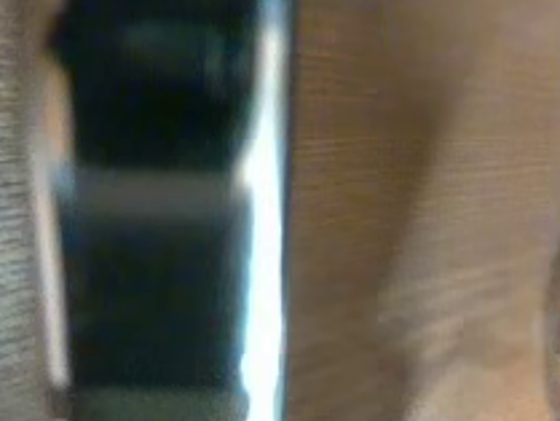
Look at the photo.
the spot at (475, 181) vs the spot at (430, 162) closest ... The spot at (430, 162)
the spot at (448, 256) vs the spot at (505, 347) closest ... The spot at (448, 256)
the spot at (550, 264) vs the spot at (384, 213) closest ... The spot at (384, 213)
